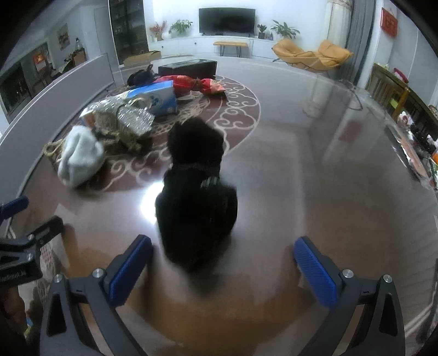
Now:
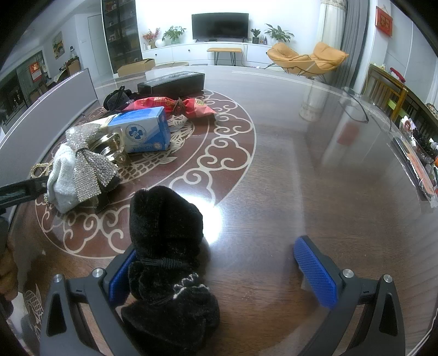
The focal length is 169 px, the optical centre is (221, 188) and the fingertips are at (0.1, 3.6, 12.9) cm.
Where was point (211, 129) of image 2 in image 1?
[224, 102]
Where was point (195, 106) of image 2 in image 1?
[211, 84]
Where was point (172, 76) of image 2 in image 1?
[187, 62]
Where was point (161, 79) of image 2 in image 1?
[180, 63]
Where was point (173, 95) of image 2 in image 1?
[191, 76]
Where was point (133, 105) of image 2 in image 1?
[160, 79]
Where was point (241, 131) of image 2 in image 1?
[249, 105]
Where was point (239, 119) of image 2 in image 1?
[246, 97]
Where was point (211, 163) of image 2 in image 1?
[225, 124]
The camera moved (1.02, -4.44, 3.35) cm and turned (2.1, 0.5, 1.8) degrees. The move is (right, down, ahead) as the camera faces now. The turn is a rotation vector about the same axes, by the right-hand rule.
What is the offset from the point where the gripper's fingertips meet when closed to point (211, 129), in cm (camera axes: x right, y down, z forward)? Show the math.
Match in image 1: (224, 102)
Lens distortion: too large to triangulate
Depth by eye ≈ 19.0 cm
Right of the camera ≈ -1.2 cm
Down from the camera ≈ -6.9 cm
Offset = (right, down, depth) - fingertips = (-1.2, -6.9, 19.0) - (0.1, 3.6, 12.9) = (-1.3, -10.5, 6.1) cm
Between the fingers? no
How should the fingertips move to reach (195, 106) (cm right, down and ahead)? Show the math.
Match in image 1: (211, 84)
Lens distortion: too large to triangulate
Depth by eye ≈ 18.2 cm
Right of the camera ≈ -3.1 cm
Down from the camera ≈ -9.7 cm
Offset = (right, down, depth) - fingertips = (-3.1, -9.7, 18.2) - (0.1, 3.6, 12.9) = (-3.2, -13.3, 5.3) cm
Between the fingers? no
